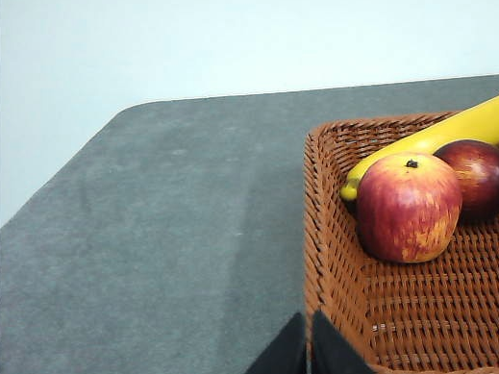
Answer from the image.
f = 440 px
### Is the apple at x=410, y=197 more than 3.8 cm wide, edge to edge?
yep

